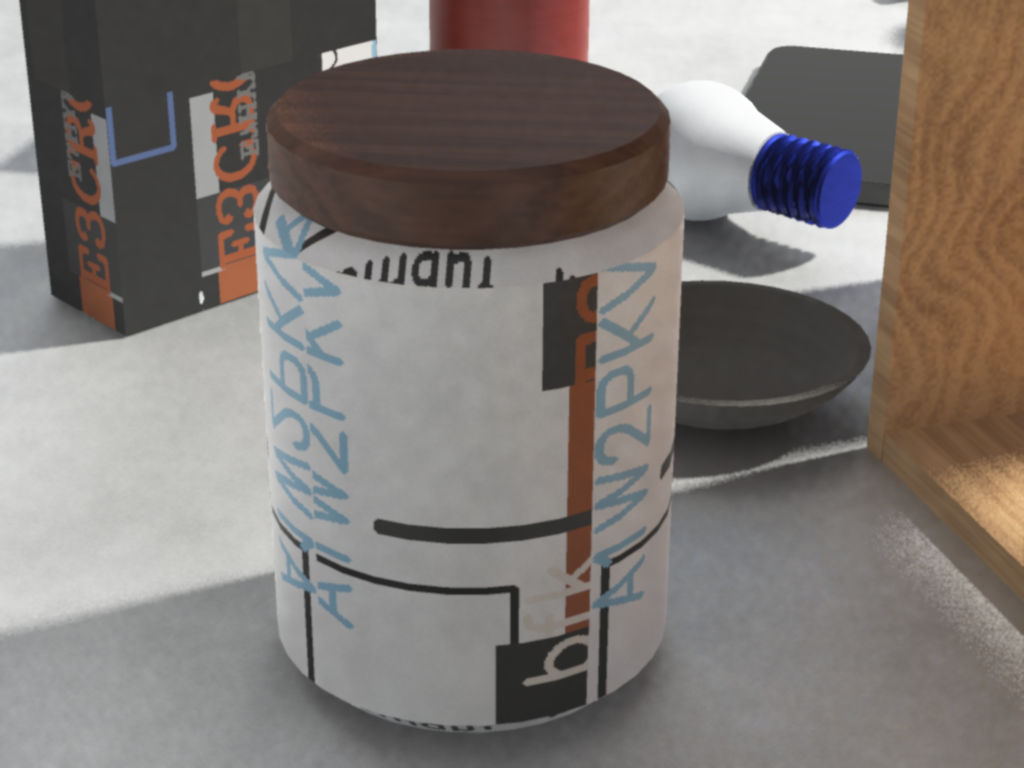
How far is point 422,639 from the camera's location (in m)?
0.38

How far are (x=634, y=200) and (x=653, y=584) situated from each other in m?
0.09

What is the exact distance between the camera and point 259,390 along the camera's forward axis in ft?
1.75

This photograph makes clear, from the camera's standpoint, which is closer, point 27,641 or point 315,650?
point 315,650

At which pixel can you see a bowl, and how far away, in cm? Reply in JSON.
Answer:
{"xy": [760, 354], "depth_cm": 54.6}

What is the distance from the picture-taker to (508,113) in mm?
370

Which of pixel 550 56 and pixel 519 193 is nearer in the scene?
pixel 519 193

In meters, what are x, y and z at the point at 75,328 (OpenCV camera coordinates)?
(-0.127, -0.016, 0.570)

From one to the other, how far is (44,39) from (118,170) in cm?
4.2

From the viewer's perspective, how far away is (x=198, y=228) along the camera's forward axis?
0.57 metres

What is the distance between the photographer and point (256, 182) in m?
0.58

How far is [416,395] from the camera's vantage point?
0.36 m

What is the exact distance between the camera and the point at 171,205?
0.56m

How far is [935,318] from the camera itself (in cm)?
48.5

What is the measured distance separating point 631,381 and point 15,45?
52.9 cm

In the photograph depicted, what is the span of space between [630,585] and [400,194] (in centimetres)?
9.7

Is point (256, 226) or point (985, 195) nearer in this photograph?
point (256, 226)

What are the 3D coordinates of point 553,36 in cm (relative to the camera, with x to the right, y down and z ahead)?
(1.5, -12.6, 71.3)
